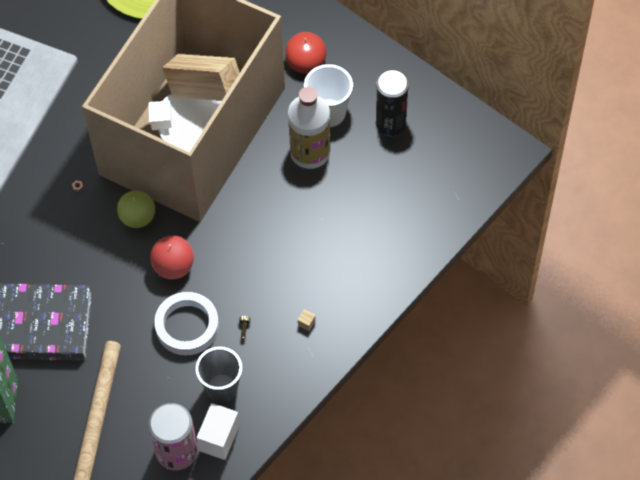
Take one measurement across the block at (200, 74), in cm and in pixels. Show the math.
Actual size: about 7.1 cm
Endpoints: (199, 98), (201, 56)
Size in pixels = sqrt((201 - 199)^2 + (98 - 56)^2) = 42 px
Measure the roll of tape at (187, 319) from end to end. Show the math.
Actual size: about 10.6 cm
Endpoints: (187, 292), (187, 354)
Size in pixels = 354 - 292 = 62 px
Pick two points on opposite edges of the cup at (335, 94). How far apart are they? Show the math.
Actual size: about 8.7 cm
Endpoints: (319, 67), (345, 109)
Size in pixels = sqrt((345 - 319)^2 + (109 - 67)^2) = 49 px
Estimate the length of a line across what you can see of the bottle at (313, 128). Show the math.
Actual size: about 6.6 cm
Endpoints: (289, 128), (329, 128)
Size in pixels = 329 - 289 = 40 px
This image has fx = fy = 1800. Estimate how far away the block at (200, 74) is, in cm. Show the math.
Distance = focal length * actual size / size in pixels = 1800 * 7.1 / 42 = 304.3 cm
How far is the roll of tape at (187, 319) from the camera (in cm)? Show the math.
Distance = focal length * actual size / size in pixels = 1800 * 10.6 / 62 = 307.7 cm
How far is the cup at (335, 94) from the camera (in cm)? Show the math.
Distance = focal length * actual size / size in pixels = 1800 * 8.7 / 49 = 319.6 cm
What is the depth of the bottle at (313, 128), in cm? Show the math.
Distance = focal length * actual size / size in pixels = 1800 * 6.6 / 40 = 297.0 cm
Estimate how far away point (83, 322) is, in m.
2.921
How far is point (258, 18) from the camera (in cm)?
299.4
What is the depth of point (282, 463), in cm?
347.4
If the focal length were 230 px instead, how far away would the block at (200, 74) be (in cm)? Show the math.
Distance = focal length * actual size / size in pixels = 230 * 7.1 / 42 = 38.9 cm
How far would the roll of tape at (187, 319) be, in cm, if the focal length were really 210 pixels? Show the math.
Distance = focal length * actual size / size in pixels = 210 * 10.6 / 62 = 35.9 cm
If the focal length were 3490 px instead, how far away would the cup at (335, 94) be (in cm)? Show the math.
Distance = focal length * actual size / size in pixels = 3490 * 8.7 / 49 = 619.7 cm
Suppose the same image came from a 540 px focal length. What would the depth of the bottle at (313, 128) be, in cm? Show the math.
Distance = focal length * actual size / size in pixels = 540 * 6.6 / 40 = 89.1 cm
